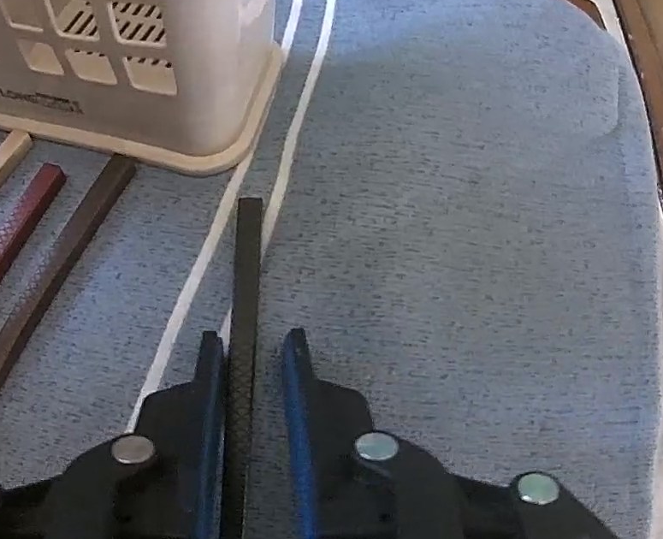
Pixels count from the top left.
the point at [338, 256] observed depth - 6 in
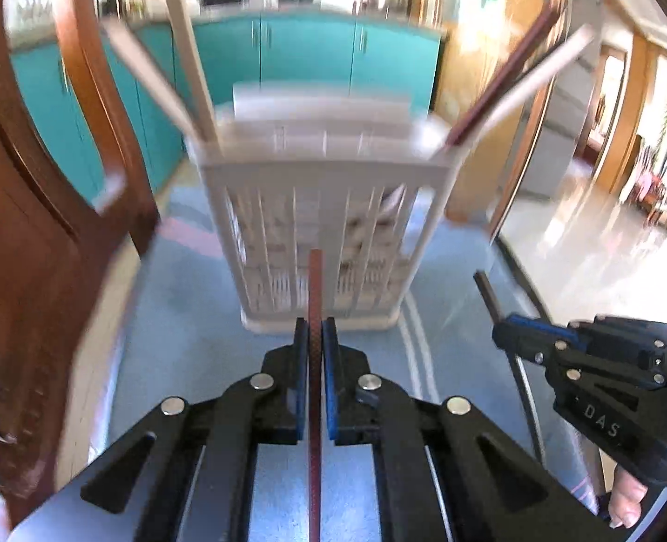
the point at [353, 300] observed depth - 8 in
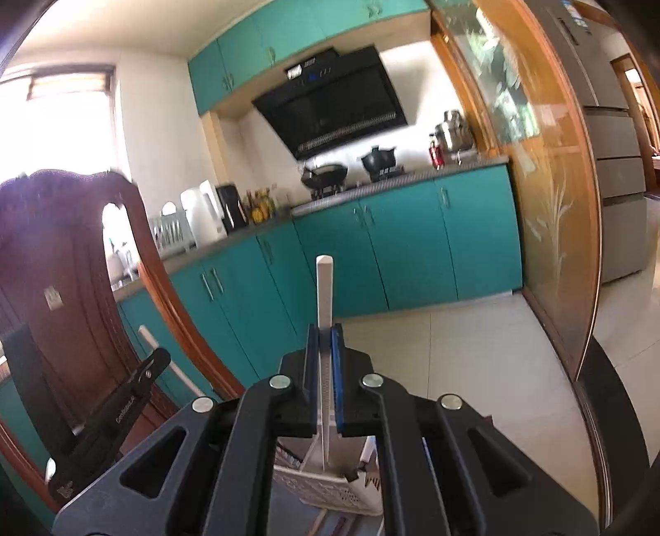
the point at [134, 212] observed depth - 13 in
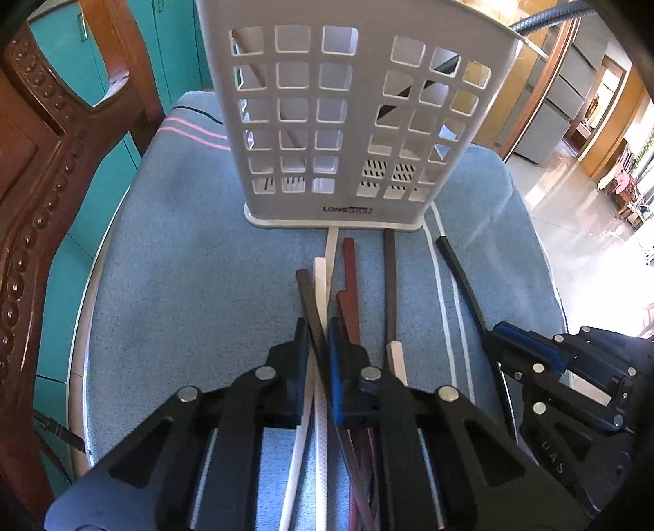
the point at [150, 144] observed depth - 8 in
